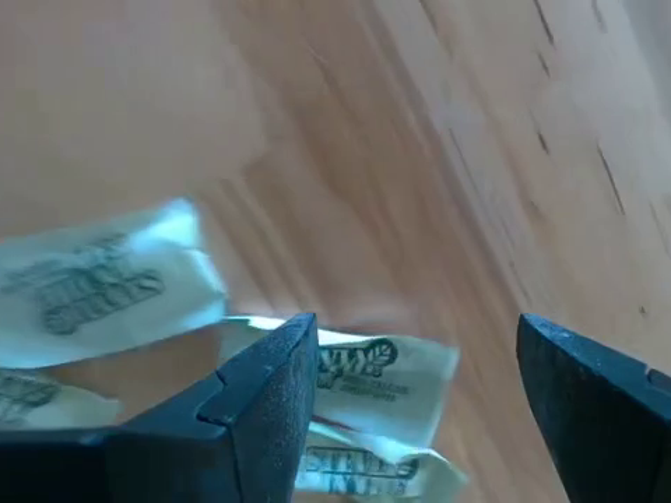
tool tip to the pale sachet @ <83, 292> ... 3 in
